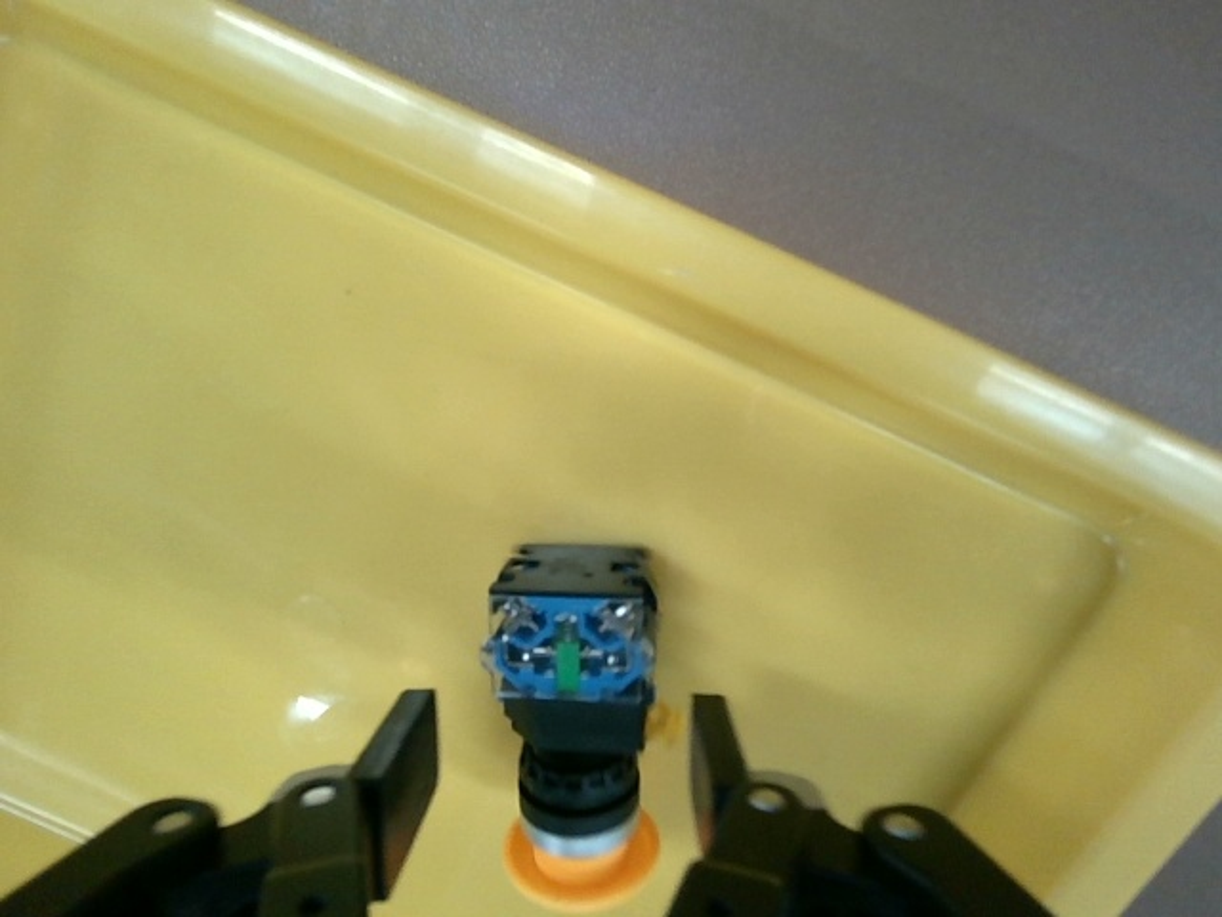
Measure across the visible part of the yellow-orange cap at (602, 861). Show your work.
Physical size ≈ 3.6 cm
Opposite edges: (509, 870), (658, 857)
Size in the image = √((658 − 509)² + (870 − 857)²) = 150 px
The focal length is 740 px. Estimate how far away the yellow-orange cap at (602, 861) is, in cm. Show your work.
Distance from the camera = focal length × physical size ÷ size in the image = 740 × 3.6 ÷ 150 = 17.8 cm
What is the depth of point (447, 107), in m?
0.128
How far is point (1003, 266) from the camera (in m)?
0.151
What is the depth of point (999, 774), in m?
0.183
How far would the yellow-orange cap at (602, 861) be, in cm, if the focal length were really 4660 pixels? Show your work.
Distance from the camera = focal length × physical size ÷ size in the image = 4660 × 3.6 ÷ 150 = 111.8 cm
